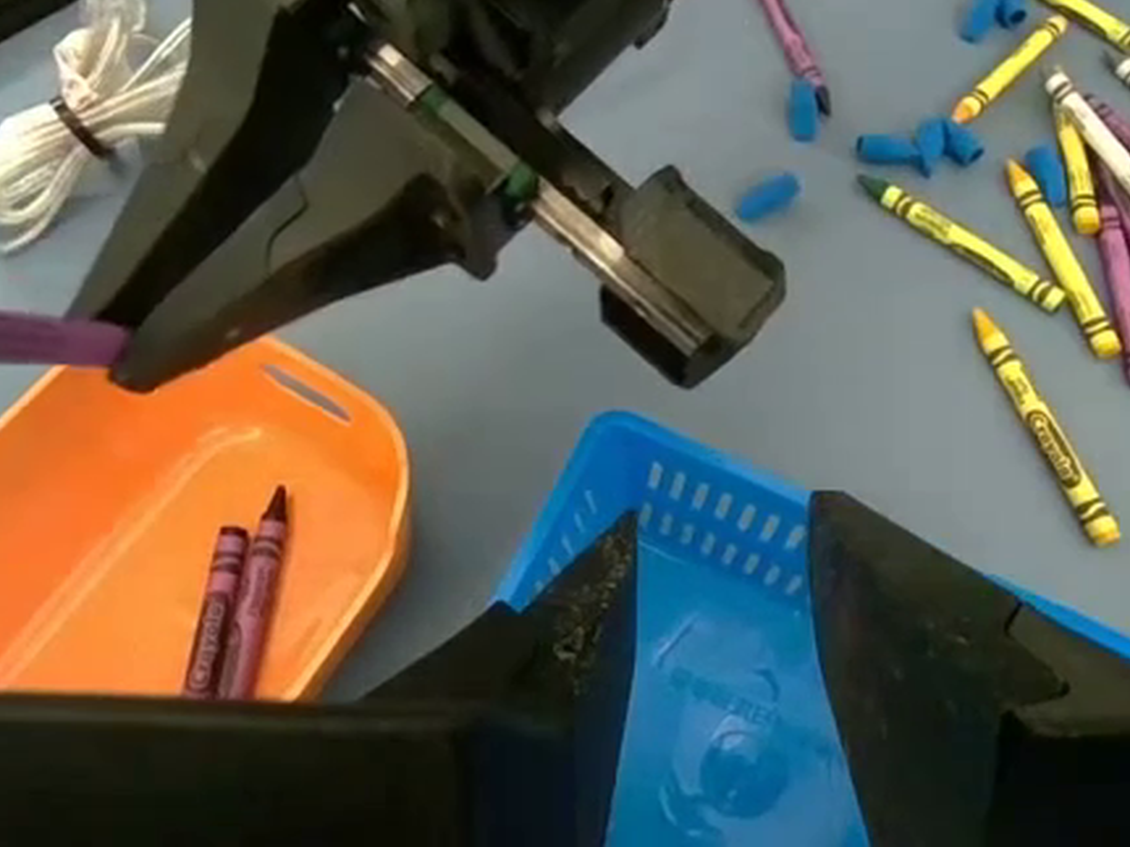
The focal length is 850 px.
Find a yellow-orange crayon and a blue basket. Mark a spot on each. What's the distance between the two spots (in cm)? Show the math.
Yellow-orange crayon: pixel (1031, 410), depth ≈ 29.1 cm
Blue basket: pixel (735, 772), depth ≈ 24.0 cm
Gap in the image plane ≈ 14.8 cm
Depth gap = 29.1 - 24.0 = 5.1 cm
Distance = √(gap in the image plane² + depth gap²) = √(14.8² + 5.1²) = 15.7 cm
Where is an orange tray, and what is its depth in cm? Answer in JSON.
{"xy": [24, 586], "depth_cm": 24.1}
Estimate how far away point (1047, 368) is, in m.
0.307
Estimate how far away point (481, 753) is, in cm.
3.4
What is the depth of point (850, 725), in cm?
8.8
